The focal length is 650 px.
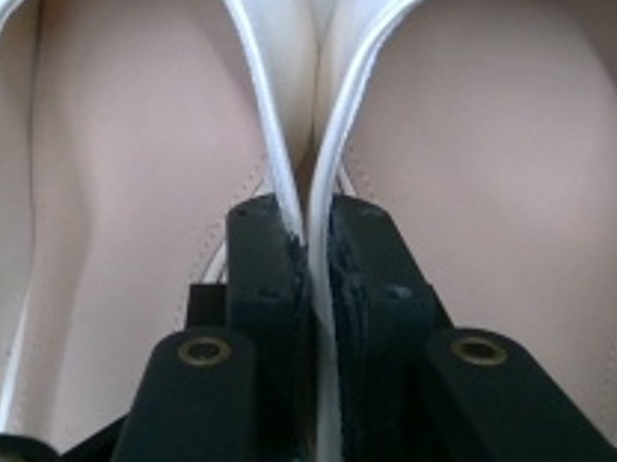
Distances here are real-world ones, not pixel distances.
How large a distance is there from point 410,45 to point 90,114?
0.08 meters

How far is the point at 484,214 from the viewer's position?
17.2 centimetres

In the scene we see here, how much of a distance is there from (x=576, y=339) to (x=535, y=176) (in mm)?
43

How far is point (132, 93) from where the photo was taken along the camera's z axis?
16.0 centimetres

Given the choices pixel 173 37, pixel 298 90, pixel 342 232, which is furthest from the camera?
pixel 173 37

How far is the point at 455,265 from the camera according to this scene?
0.17 meters

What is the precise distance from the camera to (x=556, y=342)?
0.17 m

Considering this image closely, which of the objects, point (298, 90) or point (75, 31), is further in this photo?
point (75, 31)

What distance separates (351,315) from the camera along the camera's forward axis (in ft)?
0.27

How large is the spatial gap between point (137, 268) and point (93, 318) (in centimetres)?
2.0

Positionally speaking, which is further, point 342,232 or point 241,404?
point 342,232

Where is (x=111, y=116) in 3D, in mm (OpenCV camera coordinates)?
(-51, -29, 162)

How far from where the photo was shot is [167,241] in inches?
6.53

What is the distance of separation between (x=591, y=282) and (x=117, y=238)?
0.12m

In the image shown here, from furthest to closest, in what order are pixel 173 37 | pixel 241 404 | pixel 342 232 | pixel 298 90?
pixel 173 37 > pixel 298 90 > pixel 342 232 > pixel 241 404

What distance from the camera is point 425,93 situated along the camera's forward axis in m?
0.17

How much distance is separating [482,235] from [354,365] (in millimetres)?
102

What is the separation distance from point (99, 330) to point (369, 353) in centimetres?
11.5

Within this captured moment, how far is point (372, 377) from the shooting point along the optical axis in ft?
0.25

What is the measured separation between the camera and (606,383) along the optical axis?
0.17 m

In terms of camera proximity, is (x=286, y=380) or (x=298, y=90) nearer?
(x=286, y=380)

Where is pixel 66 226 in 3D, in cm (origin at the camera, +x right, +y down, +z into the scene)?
(-6.4, -0.1, 16.4)

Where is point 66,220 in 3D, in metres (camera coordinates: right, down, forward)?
(-0.064, -0.003, 0.164)
